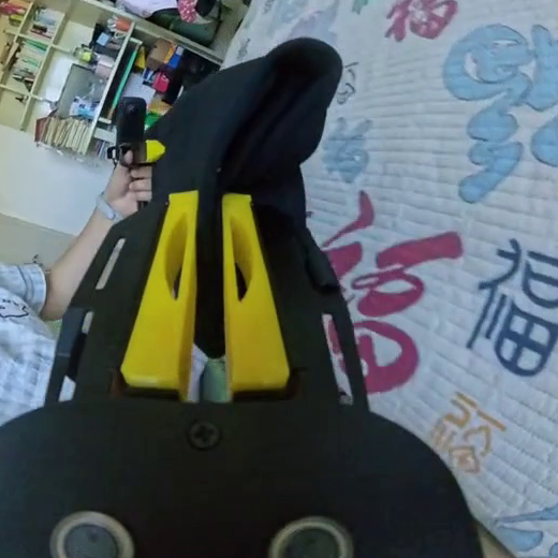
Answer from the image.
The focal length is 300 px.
the depth at point (361,89)?
~0.304 m
Work out how far point (355,122) is from point (361,89).
~0.044 m
what is distance of point (125,57) to the camera
~1.558 m
From where the camera is, is point (104,127) the more distant one compared to point (400,339)? Return a boolean.
True
How far back from the lens is point (355,122)?
~0.310 m
distance camera point (438,417)
~0.208 m
the camera and point (26,174) less than 1 m apart? Return a boolean.
False
How far is point (125,57) to point (26,174)?
~1.364 m
